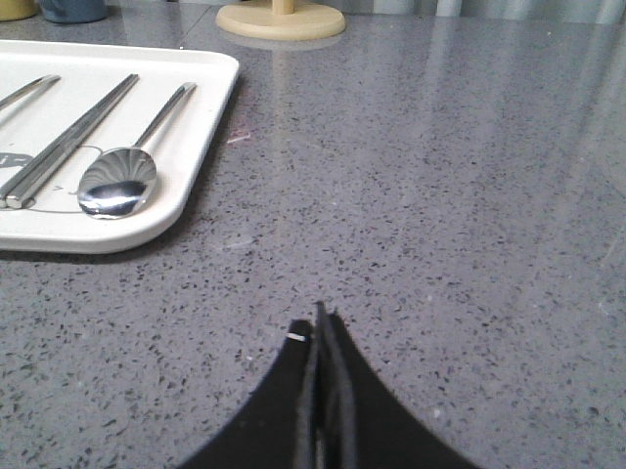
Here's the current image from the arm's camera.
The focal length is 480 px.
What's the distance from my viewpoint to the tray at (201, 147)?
About 27.0 cm from the camera.
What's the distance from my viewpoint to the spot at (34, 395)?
About 15.5 cm from the camera.
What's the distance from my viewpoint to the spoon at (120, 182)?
About 24.3 cm from the camera.
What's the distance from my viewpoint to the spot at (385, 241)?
About 22.9 cm from the camera.
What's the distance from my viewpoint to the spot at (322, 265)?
About 21.3 cm from the camera.
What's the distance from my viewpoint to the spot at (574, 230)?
About 24.4 cm from the camera.
